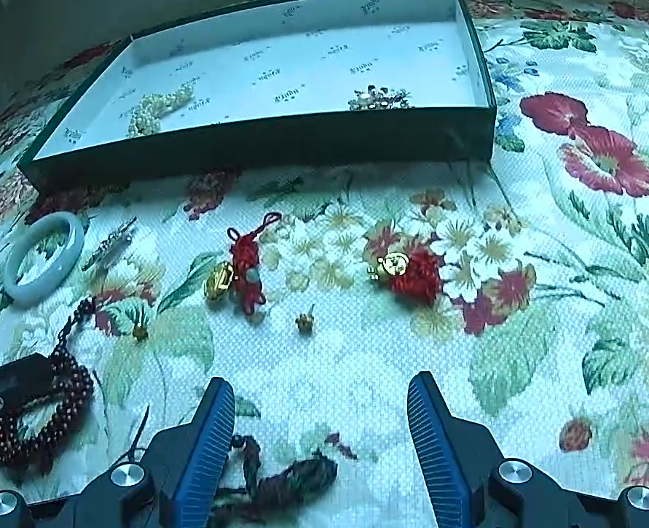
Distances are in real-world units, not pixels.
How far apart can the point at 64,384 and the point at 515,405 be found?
202 mm

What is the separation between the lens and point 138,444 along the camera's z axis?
0.555 ft

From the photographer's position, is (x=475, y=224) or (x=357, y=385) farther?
(x=475, y=224)

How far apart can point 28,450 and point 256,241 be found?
0.158 metres

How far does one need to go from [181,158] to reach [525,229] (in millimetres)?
200

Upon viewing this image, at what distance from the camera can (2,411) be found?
0.134 m

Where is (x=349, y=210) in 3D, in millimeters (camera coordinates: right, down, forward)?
(13, -27, 226)

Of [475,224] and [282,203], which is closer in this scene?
[475,224]

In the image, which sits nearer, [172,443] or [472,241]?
[172,443]

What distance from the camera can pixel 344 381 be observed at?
0.561 feet

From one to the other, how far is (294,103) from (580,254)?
0.679 feet

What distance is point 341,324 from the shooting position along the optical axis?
0.612 feet

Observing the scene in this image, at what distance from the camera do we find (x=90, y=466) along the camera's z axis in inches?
6.50

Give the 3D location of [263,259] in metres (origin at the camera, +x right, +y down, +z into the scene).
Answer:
(-0.030, -0.002, 0.217)

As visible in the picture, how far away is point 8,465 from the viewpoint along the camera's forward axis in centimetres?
16.6

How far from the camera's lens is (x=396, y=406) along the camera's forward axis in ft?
0.526

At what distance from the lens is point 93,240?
257 millimetres

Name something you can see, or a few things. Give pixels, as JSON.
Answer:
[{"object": "dark tangled cord", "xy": [285, 482]}]
